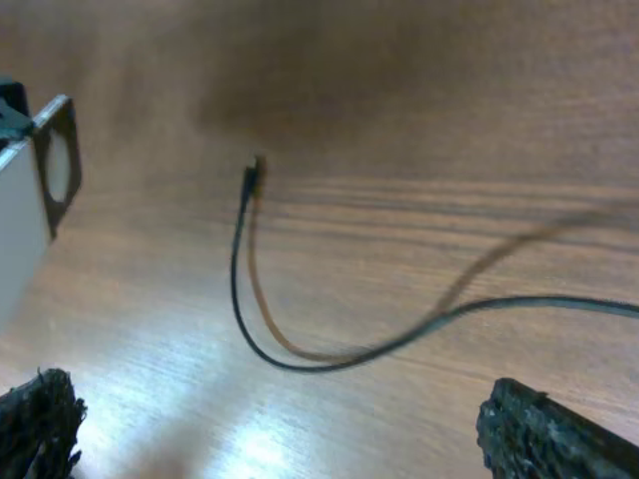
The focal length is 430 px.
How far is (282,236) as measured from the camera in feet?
0.992

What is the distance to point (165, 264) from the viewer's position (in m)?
0.374

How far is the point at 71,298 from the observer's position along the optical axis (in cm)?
46.7

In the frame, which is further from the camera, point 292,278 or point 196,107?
point 196,107

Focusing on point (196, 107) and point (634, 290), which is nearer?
point (634, 290)

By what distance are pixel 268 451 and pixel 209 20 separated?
0.334 metres

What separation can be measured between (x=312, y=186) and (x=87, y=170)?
286 millimetres

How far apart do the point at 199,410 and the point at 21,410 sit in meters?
0.314

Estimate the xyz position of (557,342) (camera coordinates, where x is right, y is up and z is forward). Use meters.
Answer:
(0.114, -0.050, 0.217)

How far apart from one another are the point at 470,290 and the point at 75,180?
0.885ft

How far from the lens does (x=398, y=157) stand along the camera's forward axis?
0.255 m

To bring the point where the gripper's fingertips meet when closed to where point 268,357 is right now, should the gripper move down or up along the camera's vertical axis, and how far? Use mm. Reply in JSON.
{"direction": "down", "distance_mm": 50}

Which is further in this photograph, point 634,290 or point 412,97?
point 412,97

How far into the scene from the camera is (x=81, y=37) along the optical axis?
432 millimetres

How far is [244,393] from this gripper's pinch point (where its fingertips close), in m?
0.256

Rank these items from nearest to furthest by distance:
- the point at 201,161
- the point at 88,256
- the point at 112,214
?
the point at 201,161, the point at 112,214, the point at 88,256

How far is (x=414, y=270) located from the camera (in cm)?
25.3

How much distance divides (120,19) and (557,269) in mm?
417

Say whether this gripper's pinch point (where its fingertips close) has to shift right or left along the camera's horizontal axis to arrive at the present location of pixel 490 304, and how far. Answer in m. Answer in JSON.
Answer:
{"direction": "right", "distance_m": 0.096}

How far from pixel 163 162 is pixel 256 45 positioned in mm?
132

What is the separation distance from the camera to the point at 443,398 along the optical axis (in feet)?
0.814

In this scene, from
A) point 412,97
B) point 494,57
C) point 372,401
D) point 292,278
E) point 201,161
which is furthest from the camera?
point 201,161

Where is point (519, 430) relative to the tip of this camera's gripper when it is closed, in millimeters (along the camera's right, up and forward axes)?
(46, -2, -9)

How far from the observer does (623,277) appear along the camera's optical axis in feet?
0.664

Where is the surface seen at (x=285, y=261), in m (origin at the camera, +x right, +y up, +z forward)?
(-0.024, -0.015, 0.302)

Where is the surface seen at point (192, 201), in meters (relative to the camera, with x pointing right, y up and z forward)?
(-0.105, 0.031, 0.350)

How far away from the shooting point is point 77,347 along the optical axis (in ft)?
1.525
